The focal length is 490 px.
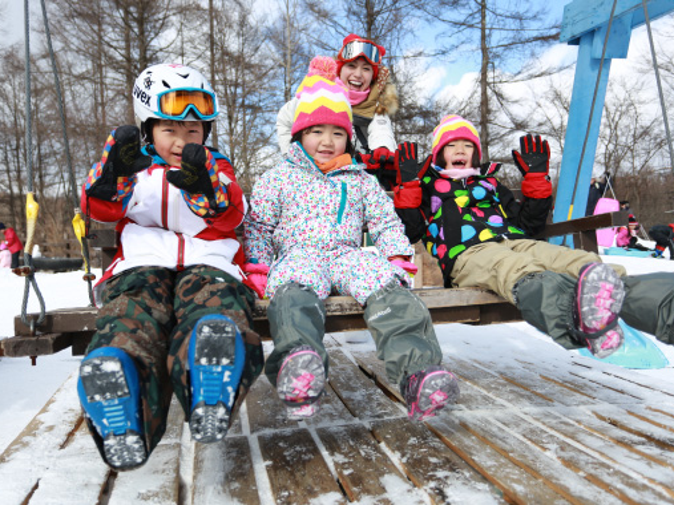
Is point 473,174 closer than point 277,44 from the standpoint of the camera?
Yes

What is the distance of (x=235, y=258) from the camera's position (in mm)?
2227

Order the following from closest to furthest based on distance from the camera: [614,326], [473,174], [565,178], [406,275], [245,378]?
[245,378] → [614,326] → [406,275] → [473,174] → [565,178]

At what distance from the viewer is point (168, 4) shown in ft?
38.2

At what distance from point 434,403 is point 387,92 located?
2842 millimetres

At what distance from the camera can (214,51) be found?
12707 millimetres

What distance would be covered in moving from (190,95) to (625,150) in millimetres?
25021

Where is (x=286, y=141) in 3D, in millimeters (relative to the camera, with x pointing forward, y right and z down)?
(3700, -379, -834)

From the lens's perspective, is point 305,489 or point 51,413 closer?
point 305,489

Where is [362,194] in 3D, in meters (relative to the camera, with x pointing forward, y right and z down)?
(2.52, 0.13, -0.30)

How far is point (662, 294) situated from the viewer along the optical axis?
182cm

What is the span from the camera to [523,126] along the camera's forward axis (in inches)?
492

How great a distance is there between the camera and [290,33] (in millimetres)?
13165

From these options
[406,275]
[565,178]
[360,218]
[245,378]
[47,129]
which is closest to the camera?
[245,378]

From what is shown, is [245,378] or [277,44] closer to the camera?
[245,378]

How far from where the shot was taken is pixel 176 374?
1.41 metres

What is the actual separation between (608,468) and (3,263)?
56.6 ft

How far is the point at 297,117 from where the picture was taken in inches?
102

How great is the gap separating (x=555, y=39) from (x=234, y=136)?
8.08 m

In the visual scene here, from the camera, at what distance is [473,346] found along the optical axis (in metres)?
3.82

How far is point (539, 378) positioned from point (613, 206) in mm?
13178

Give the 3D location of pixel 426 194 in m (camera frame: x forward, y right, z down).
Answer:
(2.91, 0.53, -0.34)

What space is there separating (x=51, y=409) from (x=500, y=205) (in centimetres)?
264
